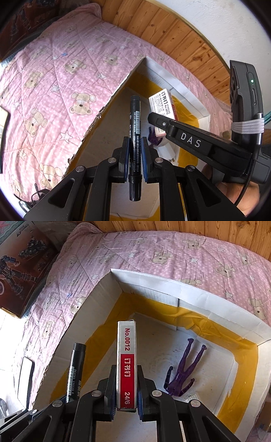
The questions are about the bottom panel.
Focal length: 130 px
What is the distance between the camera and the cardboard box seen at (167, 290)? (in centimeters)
13.3

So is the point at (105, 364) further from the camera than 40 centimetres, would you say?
No.

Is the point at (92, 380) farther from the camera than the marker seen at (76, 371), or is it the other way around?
point at (92, 380)

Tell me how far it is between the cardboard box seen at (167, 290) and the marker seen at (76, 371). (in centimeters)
12.7

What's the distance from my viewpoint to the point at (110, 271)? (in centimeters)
14.9

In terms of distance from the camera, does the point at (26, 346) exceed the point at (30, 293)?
No.

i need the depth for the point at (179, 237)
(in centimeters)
32.0

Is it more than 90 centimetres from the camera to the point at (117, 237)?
No.

